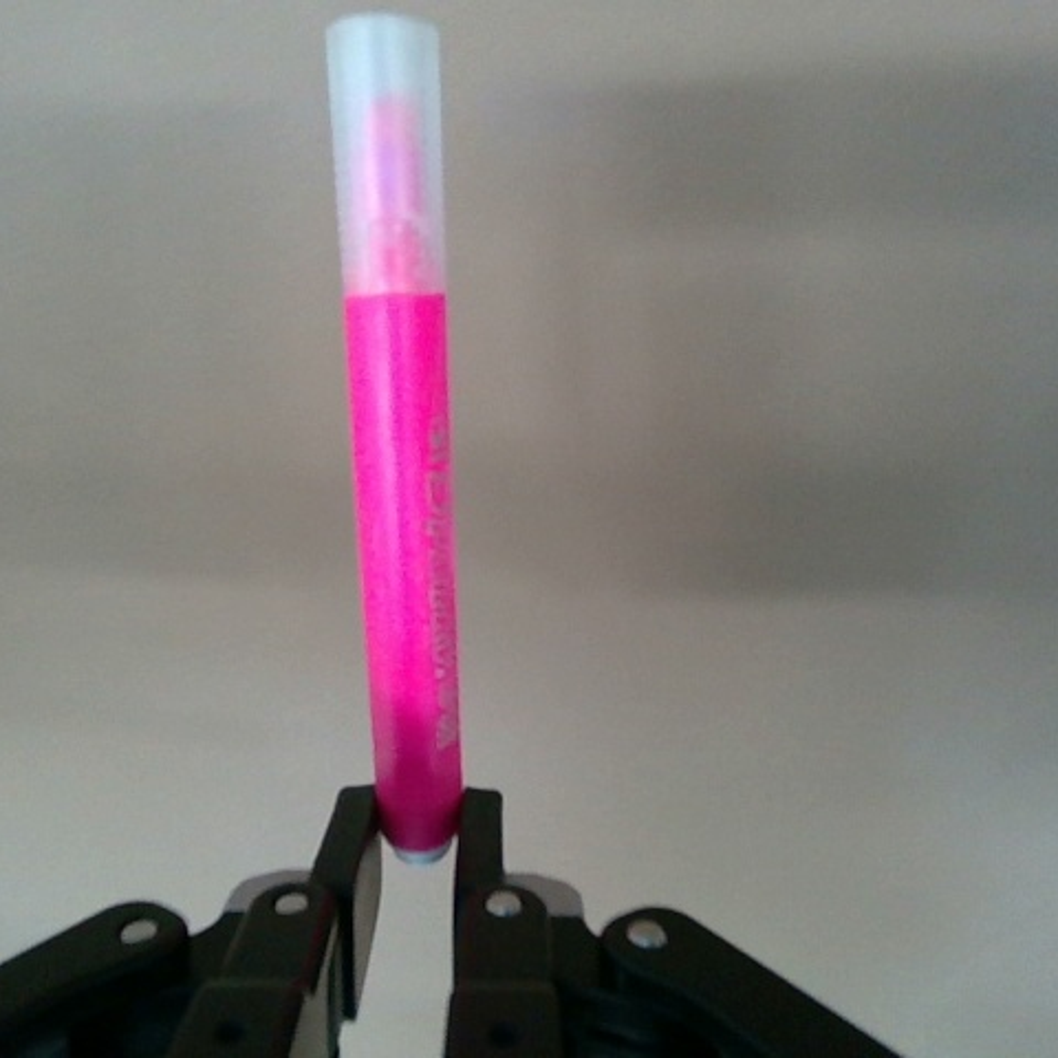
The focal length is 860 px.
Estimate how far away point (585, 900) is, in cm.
37.2
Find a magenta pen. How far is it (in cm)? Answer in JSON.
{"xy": [384, 98], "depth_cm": 11.7}
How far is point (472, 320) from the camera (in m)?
0.240
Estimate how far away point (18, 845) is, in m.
0.403
